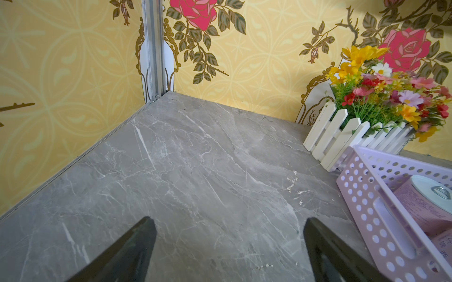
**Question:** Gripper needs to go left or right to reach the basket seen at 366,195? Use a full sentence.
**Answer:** The basket seen at 366,195 is positioned to the gripper's right.

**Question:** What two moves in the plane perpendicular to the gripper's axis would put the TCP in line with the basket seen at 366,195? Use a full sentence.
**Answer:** It's 21.0 cm to the right and 9.3 cm down in the gripper's frame.

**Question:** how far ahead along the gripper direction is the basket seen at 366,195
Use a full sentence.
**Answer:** For the fingertips to be even with the basket seen at 366,195, the arm must advance 11.1 cm.

